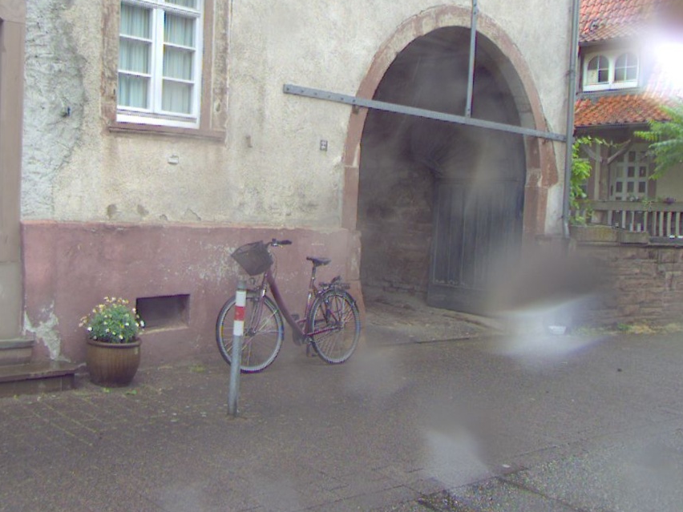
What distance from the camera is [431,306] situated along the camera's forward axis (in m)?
12.2

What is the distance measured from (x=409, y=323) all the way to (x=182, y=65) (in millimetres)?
4814

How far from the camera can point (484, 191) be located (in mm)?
11959

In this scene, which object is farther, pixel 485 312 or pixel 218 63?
pixel 485 312

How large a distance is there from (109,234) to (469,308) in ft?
22.4

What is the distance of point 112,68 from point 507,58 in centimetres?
599

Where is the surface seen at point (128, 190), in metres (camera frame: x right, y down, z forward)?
(-1.81, -0.54, 6.55)

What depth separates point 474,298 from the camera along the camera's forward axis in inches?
476

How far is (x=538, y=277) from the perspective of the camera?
1159cm

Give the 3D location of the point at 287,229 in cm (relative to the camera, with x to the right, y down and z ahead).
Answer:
(-55, -25, 785)

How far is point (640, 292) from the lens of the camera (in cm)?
1324

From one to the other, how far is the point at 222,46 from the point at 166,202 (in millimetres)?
1552

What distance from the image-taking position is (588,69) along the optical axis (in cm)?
2267

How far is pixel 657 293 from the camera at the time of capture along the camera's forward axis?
13556mm

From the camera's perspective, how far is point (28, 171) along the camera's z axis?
592cm

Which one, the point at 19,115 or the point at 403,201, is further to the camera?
the point at 403,201

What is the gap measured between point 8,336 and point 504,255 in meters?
7.65

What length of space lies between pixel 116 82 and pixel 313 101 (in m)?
2.24

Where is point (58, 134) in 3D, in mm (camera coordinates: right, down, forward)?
(-2268, -941, 6051)

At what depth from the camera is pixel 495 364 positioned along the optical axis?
8.36 metres

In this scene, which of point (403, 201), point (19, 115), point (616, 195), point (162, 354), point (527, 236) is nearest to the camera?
point (19, 115)

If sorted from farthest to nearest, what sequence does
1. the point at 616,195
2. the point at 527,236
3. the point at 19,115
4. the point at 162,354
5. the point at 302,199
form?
the point at 616,195
the point at 527,236
the point at 302,199
the point at 162,354
the point at 19,115

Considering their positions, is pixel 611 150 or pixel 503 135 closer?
pixel 503 135
